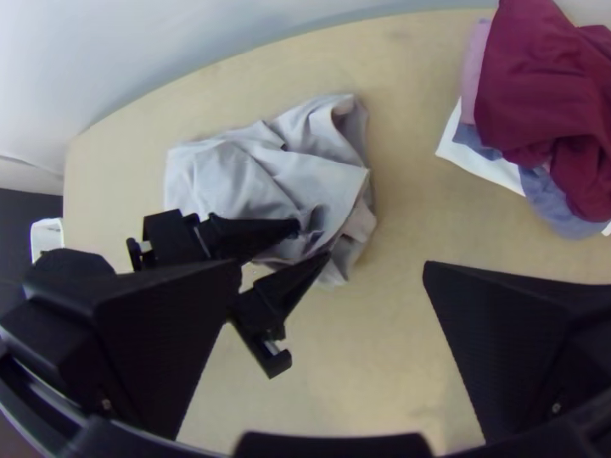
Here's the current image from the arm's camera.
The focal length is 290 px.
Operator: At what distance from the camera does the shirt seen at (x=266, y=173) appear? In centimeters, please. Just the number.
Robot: 29.8
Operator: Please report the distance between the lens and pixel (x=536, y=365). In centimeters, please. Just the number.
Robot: 4.4
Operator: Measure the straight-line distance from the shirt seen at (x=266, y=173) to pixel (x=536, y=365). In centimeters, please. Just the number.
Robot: 28.4
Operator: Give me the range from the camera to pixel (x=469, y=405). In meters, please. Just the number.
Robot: 0.291
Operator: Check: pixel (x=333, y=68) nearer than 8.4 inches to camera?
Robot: no
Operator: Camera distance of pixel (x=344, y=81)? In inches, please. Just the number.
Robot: 13.4
